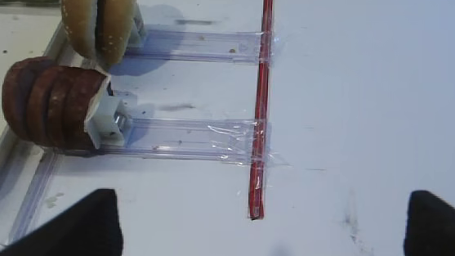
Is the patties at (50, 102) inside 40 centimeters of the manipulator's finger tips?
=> Yes
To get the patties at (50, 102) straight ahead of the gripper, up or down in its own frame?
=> Down
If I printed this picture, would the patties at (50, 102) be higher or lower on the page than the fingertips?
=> Higher
